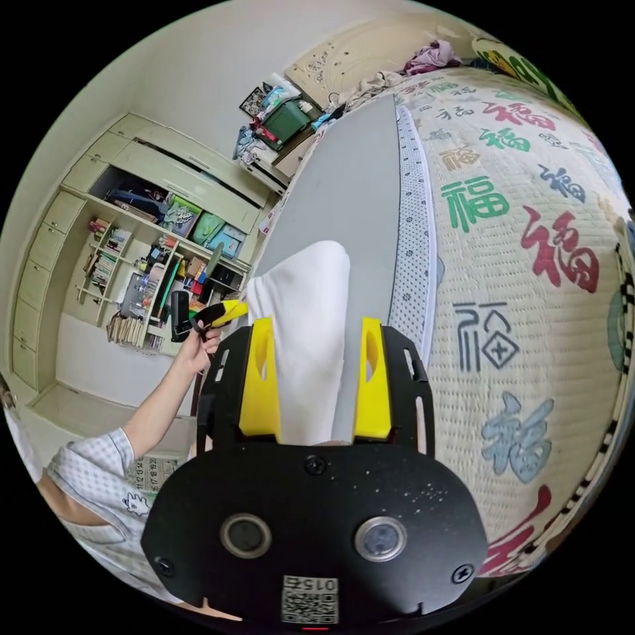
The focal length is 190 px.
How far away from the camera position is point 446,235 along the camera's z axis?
18.4 cm

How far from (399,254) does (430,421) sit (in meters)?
0.21

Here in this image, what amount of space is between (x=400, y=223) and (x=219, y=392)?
0.28 meters

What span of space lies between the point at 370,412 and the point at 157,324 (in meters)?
2.12

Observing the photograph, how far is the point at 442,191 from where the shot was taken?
0.20m

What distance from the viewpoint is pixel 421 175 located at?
22.1cm

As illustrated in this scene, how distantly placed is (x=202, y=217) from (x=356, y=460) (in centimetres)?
231.5

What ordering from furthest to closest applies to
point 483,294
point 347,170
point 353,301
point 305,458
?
point 347,170 → point 353,301 → point 483,294 → point 305,458

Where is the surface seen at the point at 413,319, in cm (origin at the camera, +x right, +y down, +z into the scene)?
(9.8, -0.5, 18.5)

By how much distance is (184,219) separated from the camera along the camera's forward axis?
4.744 feet

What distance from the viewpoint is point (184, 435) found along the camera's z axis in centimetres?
177.1

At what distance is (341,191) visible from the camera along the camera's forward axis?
348 millimetres

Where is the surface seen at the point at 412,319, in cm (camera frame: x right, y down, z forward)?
(9.8, -0.5, 18.5)

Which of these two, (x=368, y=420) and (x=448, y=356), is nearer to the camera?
(x=368, y=420)

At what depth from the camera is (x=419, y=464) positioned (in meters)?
0.04

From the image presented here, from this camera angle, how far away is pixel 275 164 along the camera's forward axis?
1195mm

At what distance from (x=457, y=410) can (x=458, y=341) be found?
0.07 meters

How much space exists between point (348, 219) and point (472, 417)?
32.8 centimetres

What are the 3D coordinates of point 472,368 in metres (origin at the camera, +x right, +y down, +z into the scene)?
(0.139, 0.040, 0.134)

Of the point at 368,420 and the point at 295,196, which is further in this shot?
the point at 295,196

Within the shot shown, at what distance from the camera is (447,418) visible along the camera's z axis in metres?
0.14

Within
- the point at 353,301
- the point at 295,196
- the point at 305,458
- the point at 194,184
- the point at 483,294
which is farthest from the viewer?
the point at 194,184

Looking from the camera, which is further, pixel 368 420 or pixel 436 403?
pixel 436 403
